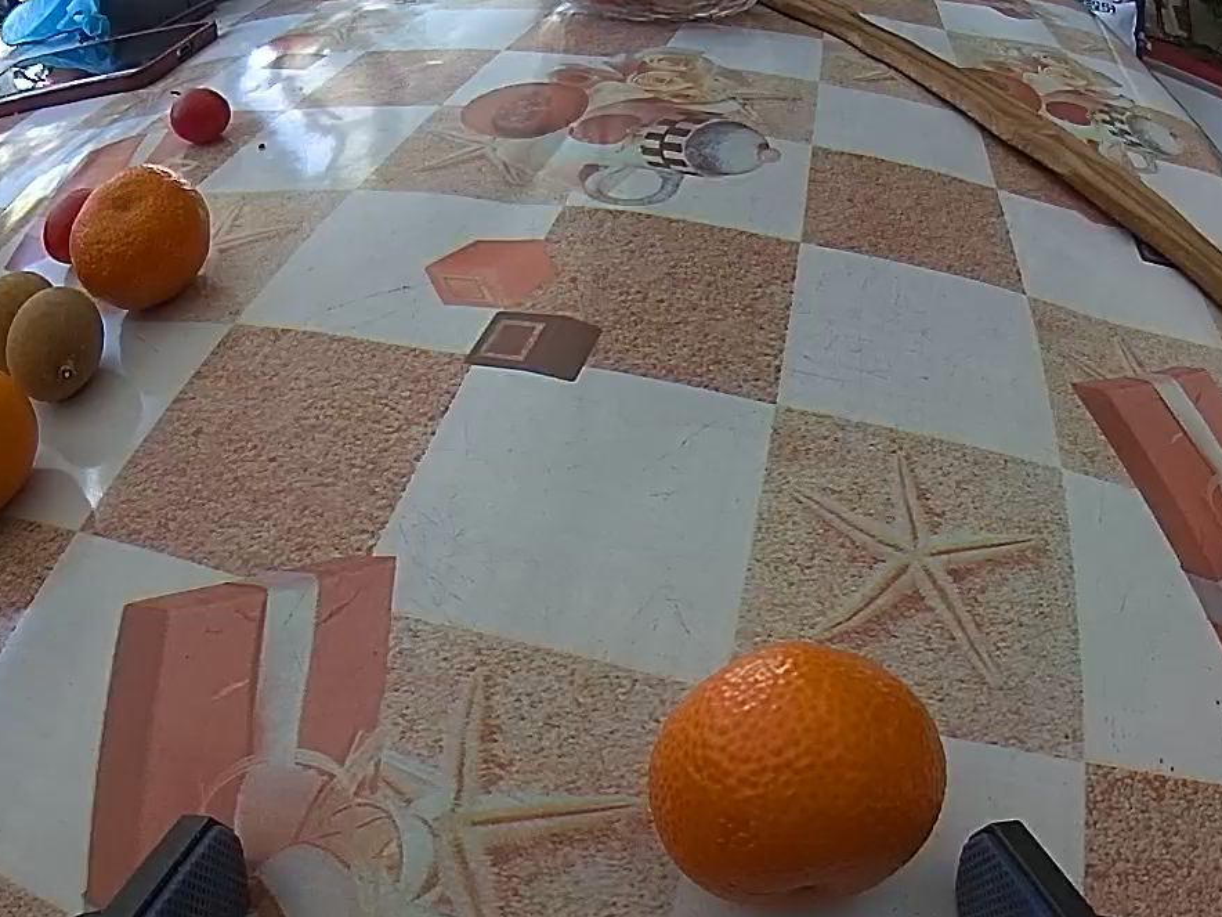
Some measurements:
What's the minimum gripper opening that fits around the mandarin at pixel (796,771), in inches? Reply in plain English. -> The true width of the mandarin at pixel (796,771) is 1.4 inches.
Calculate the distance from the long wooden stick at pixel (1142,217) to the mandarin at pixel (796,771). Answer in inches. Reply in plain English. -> Measured in 3D, the distance from the long wooden stick at pixel (1142,217) to the mandarin at pixel (796,771) is 9.1 inches.
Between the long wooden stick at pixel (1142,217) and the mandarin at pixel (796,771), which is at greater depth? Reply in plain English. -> When the long wooden stick at pixel (1142,217) and the mandarin at pixel (796,771) are compared by camera distance, the farther is the long wooden stick.
